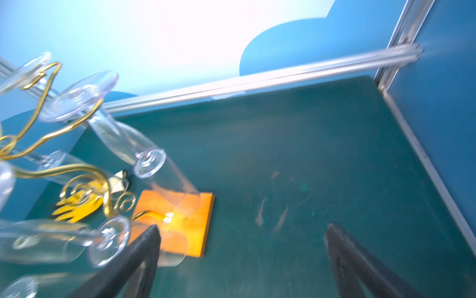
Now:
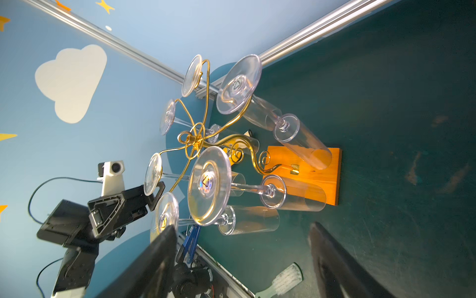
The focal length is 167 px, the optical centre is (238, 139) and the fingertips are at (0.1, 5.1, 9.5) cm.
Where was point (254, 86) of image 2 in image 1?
[100, 96]
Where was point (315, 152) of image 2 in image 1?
[186, 196]
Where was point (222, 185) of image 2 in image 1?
out of view
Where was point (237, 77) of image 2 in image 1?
[85, 86]
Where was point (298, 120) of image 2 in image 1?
[164, 155]
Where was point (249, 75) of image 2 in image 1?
[100, 84]
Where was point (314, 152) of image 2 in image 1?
[185, 196]
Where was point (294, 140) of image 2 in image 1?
[162, 180]
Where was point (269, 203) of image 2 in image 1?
[98, 258]
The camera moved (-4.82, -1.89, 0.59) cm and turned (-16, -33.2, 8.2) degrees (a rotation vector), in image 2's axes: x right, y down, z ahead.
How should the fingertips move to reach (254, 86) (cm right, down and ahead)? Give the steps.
Same point in image 1: (100, 96)
Lens distortion: small
With the camera's turn undone = (100, 96) rotated by (16, 33.2, -8.2) degrees = (208, 70)
Disparity in x = 208 − 254 = -46 px
Pixels from centre = 208 − 238 = -30 px
Depth = (focal length × move right − pixels from centre × move ahead) ÷ disparity = (167 × (-4.82) − (-30) × 0.59) ÷ (-46) = (-804.94 − (-17.7)) ÷ (-46) = -787.24 ÷ (-46) = 17.1 cm
Right of the camera ≈ 1.6 cm
Down from the camera ≈ -5.0 cm
Offset = (right, down, depth) − fingertips = (1.6, -5.0, 17.1) − (0.1, 5.1, 9.5) = (1.5, -10.1, 7.6) cm
Between the fingers? no
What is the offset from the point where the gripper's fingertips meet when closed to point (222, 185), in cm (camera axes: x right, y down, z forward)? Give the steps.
Same point in image 1: out of view, so can't triangulate
Depth ≈ 15.4 cm
Right of the camera ≈ -1.5 cm
Down from the camera ≈ 3.9 cm
Offset = (right, down, depth) − fingertips = (-1.5, 3.9, 15.4) − (0.1, 5.1, 9.5) = (-1.6, -1.2, 5.9) cm
Between the fingers? no
